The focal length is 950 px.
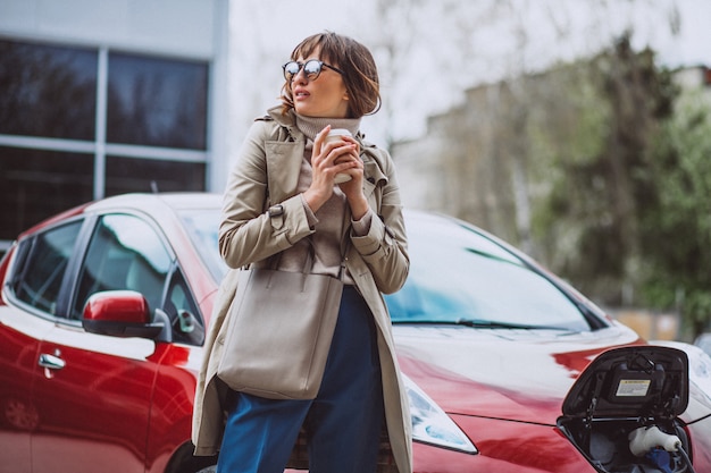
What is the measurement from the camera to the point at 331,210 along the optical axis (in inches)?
91.8

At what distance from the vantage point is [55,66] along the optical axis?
14195mm

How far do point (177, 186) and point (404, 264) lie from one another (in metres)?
12.7

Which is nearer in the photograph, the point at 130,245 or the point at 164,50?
the point at 130,245

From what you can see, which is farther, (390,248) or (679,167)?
(679,167)

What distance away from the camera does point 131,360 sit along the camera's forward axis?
3.36m

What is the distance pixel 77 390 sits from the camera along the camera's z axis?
11.6ft

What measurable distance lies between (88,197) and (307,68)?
12861mm

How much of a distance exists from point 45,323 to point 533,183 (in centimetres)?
2632

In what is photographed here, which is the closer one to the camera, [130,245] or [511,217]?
[130,245]

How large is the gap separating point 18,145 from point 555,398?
1285 centimetres

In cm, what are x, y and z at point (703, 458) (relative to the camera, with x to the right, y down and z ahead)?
(110, 70, 299)

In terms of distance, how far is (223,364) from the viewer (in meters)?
2.23

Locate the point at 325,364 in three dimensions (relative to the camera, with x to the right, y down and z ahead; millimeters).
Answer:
(-72, 305, 2260)

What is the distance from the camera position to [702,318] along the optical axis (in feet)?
101

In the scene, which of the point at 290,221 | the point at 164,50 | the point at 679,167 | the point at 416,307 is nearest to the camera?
the point at 290,221

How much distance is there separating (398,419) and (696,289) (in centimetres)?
3037

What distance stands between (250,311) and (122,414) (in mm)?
1251

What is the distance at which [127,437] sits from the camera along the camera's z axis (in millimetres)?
3230

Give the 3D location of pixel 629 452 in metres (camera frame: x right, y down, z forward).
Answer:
(0.86, 0.68, 3.00)

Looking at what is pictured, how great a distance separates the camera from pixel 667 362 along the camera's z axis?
298 centimetres

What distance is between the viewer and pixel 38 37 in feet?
45.8

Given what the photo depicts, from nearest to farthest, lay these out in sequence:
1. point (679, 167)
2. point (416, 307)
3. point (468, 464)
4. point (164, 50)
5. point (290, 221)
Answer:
point (290, 221), point (468, 464), point (416, 307), point (164, 50), point (679, 167)
